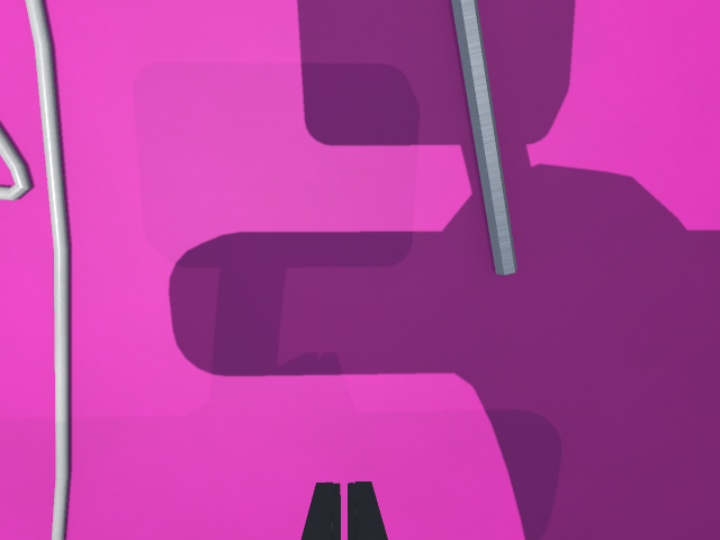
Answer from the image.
From this vantage point, how far off is point [133, 102]?
11.9 centimeters
If I'm looking through this camera, how far away is point [367, 235]?
13.0 centimeters
How far into the scene is point [674, 410], counting from the camera?
14.9 centimeters
